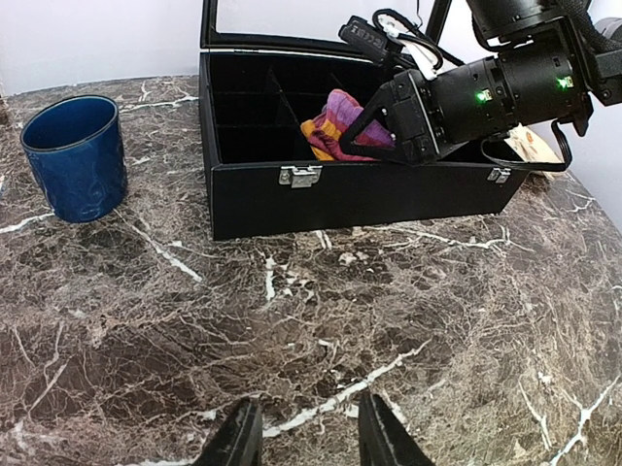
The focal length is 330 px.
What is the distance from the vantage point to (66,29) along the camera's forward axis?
36.2 cm

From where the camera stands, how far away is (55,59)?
0.392 metres

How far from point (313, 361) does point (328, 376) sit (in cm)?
1.5

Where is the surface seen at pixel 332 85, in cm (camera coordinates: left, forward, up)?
(-3.9, 40.5, 19.4)

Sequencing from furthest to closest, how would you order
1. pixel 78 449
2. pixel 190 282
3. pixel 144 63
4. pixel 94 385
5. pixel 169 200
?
pixel 144 63 > pixel 169 200 > pixel 190 282 > pixel 94 385 > pixel 78 449

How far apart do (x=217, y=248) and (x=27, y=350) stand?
6.90 inches

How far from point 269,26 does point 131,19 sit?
0.220 meters

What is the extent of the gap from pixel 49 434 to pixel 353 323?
233 mm

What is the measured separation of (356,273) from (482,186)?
0.175 m

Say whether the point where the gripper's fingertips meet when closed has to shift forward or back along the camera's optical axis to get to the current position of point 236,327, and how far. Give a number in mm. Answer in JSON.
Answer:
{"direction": "forward", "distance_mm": 133}

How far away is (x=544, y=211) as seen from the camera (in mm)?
413

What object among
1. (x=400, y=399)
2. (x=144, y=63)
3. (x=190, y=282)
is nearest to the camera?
(x=400, y=399)

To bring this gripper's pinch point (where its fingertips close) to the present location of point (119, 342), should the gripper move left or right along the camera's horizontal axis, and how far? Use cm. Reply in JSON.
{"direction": "left", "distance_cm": 12.9}

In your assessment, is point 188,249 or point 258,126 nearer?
point 188,249

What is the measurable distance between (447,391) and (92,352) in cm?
25.8

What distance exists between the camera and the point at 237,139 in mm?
304

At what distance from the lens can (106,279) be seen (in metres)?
0.227

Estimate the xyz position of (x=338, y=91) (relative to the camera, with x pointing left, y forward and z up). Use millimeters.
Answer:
(-33, 284, 130)

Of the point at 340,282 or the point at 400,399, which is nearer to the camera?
the point at 400,399

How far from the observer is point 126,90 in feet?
1.369

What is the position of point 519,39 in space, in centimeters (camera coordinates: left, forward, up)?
(-14.4, 16.2, 13.0)

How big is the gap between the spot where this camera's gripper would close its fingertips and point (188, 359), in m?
0.139

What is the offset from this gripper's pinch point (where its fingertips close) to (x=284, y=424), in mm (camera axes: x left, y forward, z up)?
(14, 95, -66)

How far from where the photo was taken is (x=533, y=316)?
0.278 m

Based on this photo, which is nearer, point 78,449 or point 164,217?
point 78,449

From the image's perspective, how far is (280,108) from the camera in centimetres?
34.9

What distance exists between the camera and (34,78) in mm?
398
